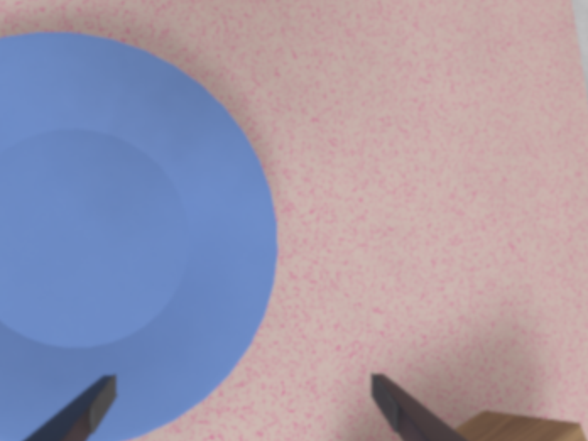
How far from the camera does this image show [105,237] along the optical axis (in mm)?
217

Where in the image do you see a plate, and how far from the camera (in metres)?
(56,237), 0.208 metres

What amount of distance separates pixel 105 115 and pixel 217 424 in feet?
0.442

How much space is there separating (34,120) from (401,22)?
20.8 centimetres

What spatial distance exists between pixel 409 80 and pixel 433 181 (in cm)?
5.8

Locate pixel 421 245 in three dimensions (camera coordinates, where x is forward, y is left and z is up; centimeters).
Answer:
(29.5, -6.5, -1.3)

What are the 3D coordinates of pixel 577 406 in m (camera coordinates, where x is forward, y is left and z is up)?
(0.321, -0.153, -0.101)

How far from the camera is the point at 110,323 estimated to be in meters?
0.211

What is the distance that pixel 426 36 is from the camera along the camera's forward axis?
328 millimetres

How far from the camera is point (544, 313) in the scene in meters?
0.325

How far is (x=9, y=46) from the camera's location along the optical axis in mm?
200

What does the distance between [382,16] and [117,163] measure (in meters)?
0.175

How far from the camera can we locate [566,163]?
36.0 centimetres

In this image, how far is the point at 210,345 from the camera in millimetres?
216

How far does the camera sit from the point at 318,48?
0.291 m
